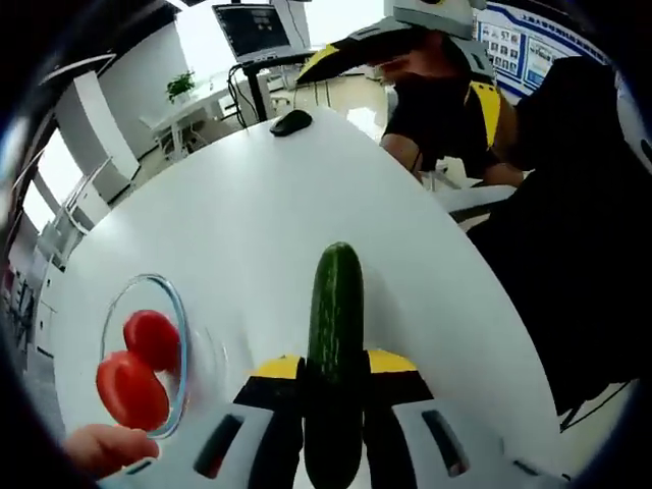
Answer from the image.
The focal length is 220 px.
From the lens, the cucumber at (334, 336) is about 10.4 centimeters away.
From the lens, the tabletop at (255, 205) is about 28.7 centimeters away.
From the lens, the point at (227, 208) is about 29.3 centimeters away.
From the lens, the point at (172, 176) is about 39.9 centimeters away.
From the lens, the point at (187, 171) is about 39.3 centimeters away.
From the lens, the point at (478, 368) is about 14.3 centimeters away.
